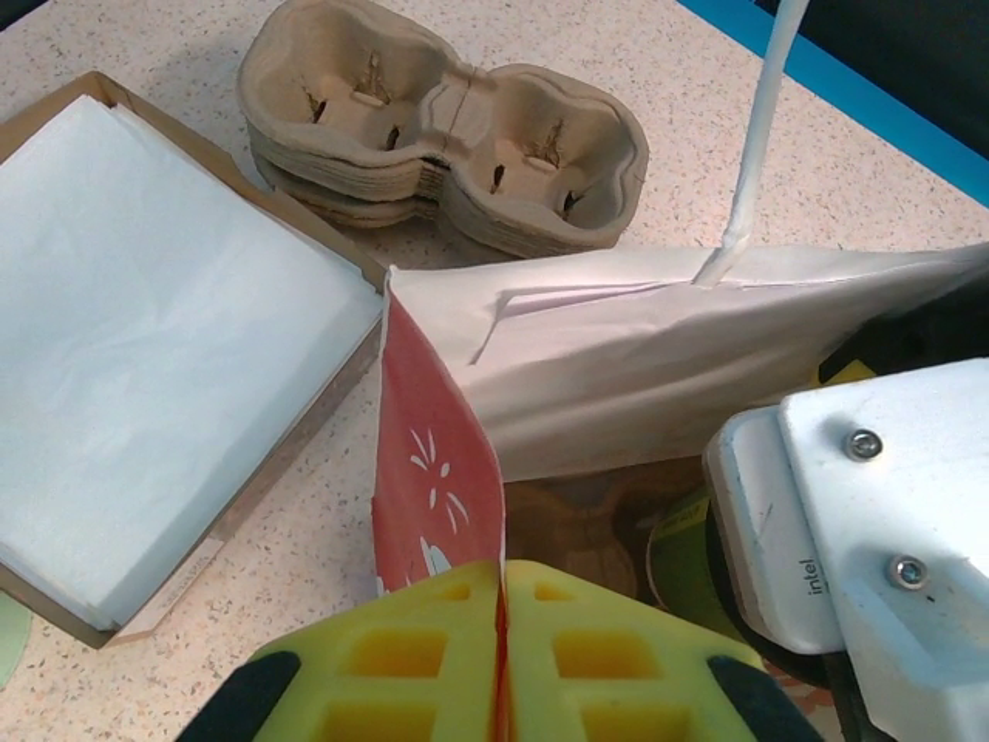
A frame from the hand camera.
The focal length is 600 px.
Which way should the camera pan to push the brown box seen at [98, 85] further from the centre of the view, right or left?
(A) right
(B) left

A

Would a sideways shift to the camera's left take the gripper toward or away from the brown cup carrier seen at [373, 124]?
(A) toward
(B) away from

A

